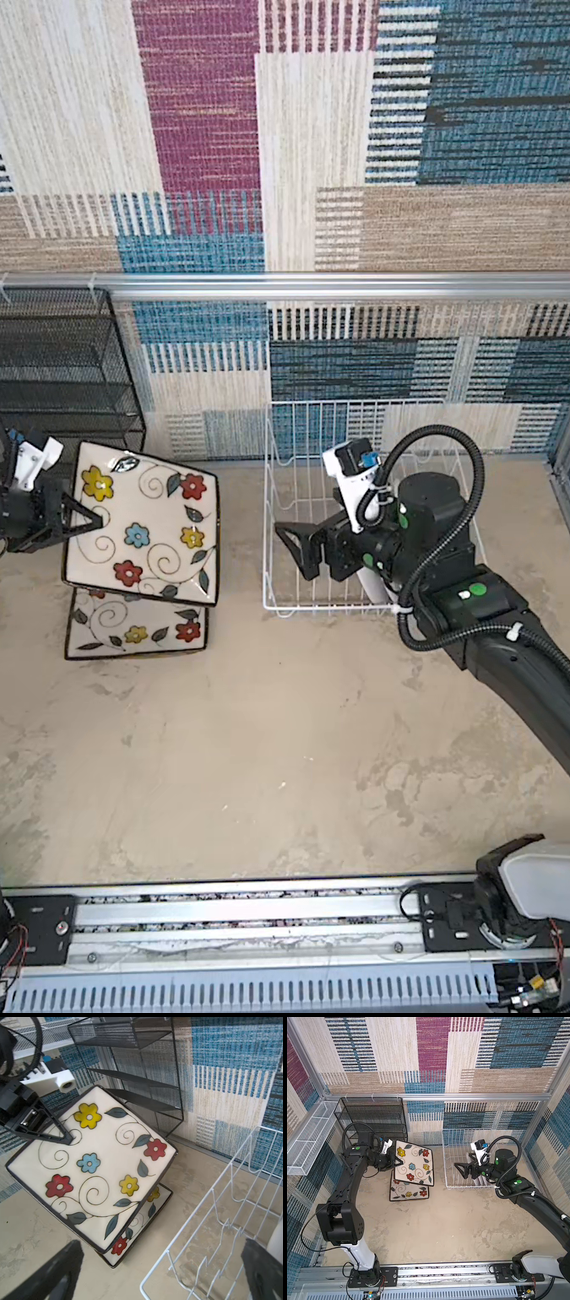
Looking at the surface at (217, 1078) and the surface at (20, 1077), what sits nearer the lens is the surface at (20, 1077).
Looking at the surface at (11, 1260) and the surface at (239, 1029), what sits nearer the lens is the surface at (239, 1029).
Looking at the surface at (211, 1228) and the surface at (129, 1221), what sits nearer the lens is the surface at (129, 1221).
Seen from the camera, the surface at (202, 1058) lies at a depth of 436 mm.
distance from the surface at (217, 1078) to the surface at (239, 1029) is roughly 114 mm
